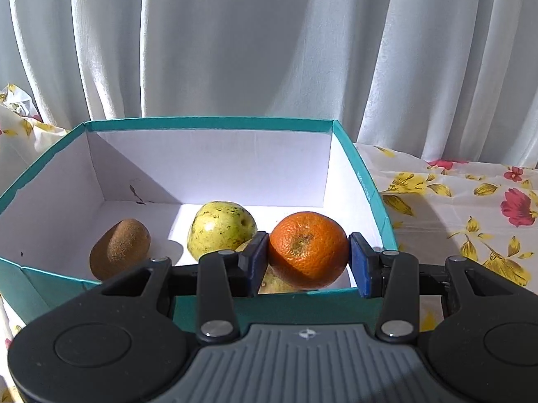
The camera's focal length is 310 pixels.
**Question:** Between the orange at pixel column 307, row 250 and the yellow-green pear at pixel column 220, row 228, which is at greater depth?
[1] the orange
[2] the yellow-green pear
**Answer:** 2

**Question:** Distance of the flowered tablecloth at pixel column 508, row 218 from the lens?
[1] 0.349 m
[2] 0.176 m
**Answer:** 1

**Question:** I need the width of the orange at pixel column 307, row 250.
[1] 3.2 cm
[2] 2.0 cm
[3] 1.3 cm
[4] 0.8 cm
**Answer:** 1

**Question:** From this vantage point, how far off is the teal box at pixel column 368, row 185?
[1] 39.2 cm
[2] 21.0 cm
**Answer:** 2

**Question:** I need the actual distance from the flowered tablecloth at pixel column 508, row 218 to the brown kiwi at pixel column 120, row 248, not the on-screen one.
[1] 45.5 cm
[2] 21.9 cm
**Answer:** 1

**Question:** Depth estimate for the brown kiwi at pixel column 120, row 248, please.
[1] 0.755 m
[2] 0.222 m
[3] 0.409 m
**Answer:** 2

